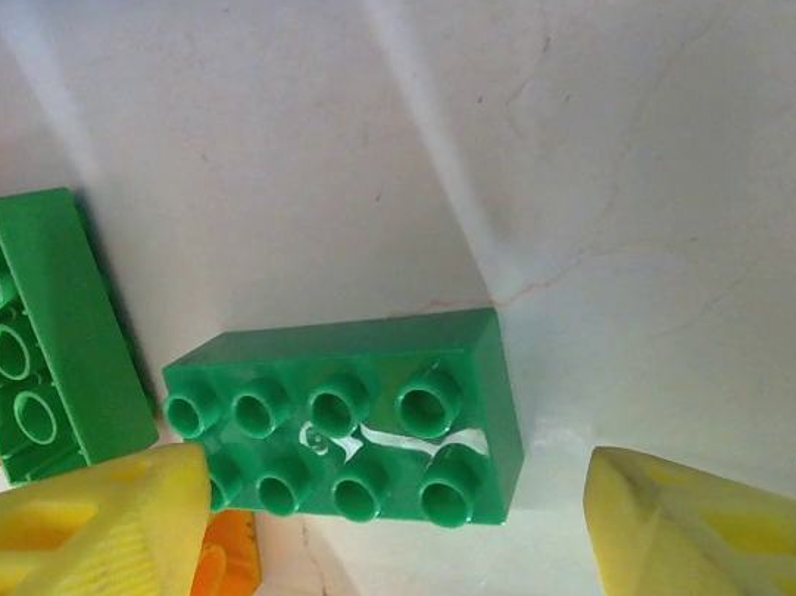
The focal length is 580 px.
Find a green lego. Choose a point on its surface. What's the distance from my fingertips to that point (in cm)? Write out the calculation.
Where the fingertips would meet: at (398, 473), depth ≈ 9.4 cm
Green lego: at (361, 421), depth ≈ 10.0 cm
Ahead = object depth - fingertip depth = 10.0 - 9.4 = 0.6 cm
Right of the fingertips ≈ -0.6 cm
Down from the fingertips ≈ -0.7 cm
Straight-line distance = sqrt(ahead^2 + right^2 + down^2) = sqrt(0.6^2 + (-0.6)^2 + (-0.7)^2) = 1.1 cm
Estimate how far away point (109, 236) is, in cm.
13.5
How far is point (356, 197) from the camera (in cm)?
10.8
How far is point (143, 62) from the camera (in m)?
0.12
